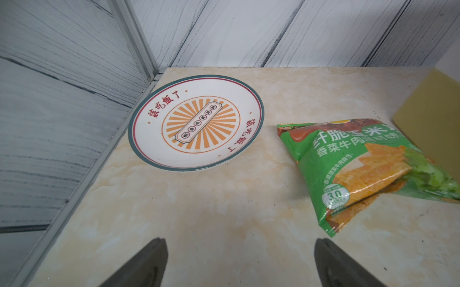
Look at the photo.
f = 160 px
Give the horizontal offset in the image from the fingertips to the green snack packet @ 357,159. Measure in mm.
right: 113 millimeters
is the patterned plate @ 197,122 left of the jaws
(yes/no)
yes
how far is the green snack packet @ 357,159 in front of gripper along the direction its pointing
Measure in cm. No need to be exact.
approx. 7 centimeters
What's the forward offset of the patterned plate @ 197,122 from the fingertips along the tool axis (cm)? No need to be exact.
approx. 18 centimeters
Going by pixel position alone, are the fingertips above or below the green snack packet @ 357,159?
below
